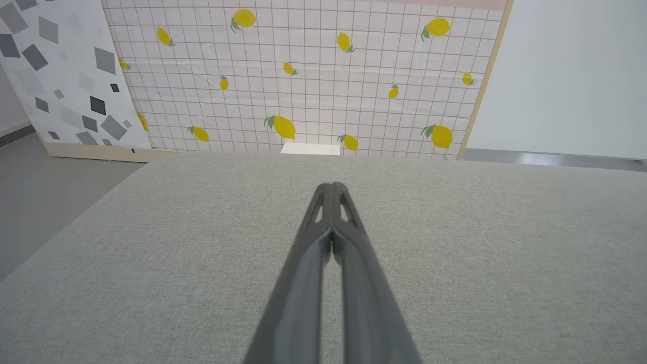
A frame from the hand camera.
(1) The surface at (99,128) — depth in centimetres? Roughly is fine.
Solution: About 96 cm.
(2) From the camera's point of view, is the surface at (546,37) or the surface at (509,286) farther away?
Solution: The surface at (546,37).
(3) Please determine how far apart the surface at (475,134) and the surface at (99,128) are. Measure in centimetres. Roughly is fine.
Solution: About 156 cm.
(4) What depth would a depth sensor at the camera report for the surface at (524,128) in centimetres? Roughly is fine.
Solution: About 103 cm.
(5) What's the depth to the surface at (51,243) in centimetres? Roughly is fine.
Solution: About 27 cm.
(6) Estimate the distance between the camera and the surface at (475,134). Measure in centimetres. Roughly is fine.
Solution: About 106 cm.
